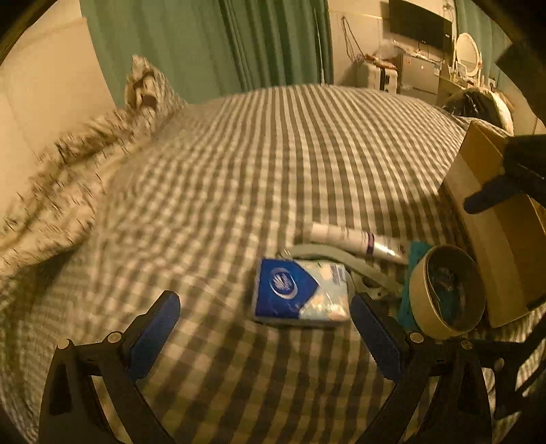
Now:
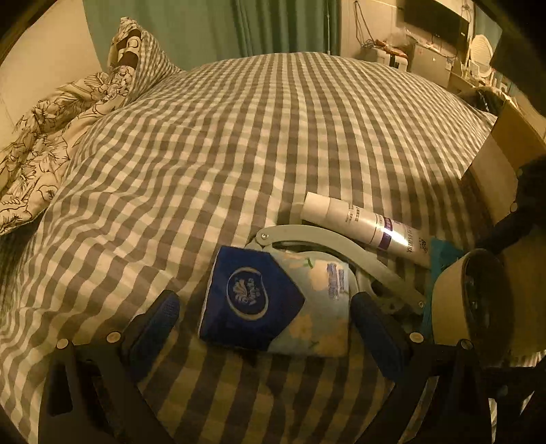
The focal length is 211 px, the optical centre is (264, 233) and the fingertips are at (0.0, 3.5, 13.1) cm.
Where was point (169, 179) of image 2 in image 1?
[209, 214]
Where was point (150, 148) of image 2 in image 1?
[187, 189]
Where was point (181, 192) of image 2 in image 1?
[222, 224]
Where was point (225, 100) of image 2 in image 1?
[241, 144]
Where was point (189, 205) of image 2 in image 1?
[231, 234]
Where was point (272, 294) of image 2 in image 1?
[298, 283]
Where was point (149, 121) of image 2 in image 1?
[182, 165]
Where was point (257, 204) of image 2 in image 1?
[278, 232]
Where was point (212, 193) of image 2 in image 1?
[246, 225]
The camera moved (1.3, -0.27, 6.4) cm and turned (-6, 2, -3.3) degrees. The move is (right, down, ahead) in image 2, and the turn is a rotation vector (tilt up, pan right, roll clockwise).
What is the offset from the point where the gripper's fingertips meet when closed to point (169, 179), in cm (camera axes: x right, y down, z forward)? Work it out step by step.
In image 1: (209, 214)
Lens distortion: too large to triangulate
Depth ≈ 16.0 cm
Right of the camera ≈ -8.0 cm
Down from the camera ≈ -4.6 cm
From the fingertips = (right, down, depth) − fingertips = (-8.0, -4.6, 16.0) − (0.0, 3.5, 13.1) = (-8.0, -8.1, 2.9) cm
If I closed now, would that point be between the fingertips? no
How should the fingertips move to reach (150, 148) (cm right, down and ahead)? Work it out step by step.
In image 1: (187, 189)
Lens distortion: too large to triangulate
Depth ≈ 18.2 cm
Right of the camera ≈ -11.8 cm
Down from the camera ≈ -8.9 cm
From the fingertips = (right, down, depth) − fingertips = (-11.8, -8.9, 18.2) − (0.0, 3.5, 13.1) = (-11.8, -12.4, 5.1) cm
If I closed now, would that point be between the fingertips? no
